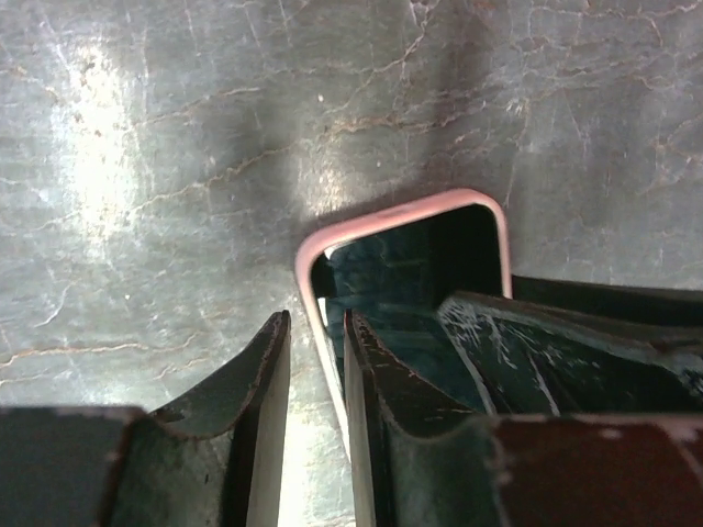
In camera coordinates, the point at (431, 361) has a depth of 0.19 m.
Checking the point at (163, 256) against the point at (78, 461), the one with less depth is the point at (78, 461).
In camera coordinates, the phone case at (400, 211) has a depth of 0.17 m.
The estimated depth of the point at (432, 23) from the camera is 0.15 m.
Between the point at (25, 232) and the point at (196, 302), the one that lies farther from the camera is the point at (196, 302).
